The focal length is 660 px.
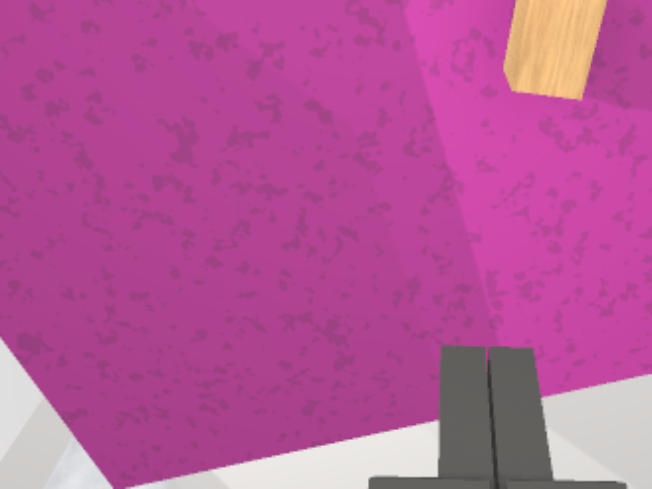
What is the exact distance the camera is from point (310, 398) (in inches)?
18.24

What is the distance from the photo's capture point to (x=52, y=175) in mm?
392

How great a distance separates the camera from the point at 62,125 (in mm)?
375

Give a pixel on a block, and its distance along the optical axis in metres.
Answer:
(553, 34), 0.281 metres

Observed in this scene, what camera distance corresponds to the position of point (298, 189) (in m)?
0.379

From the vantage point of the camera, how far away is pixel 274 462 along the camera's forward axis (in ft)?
4.835
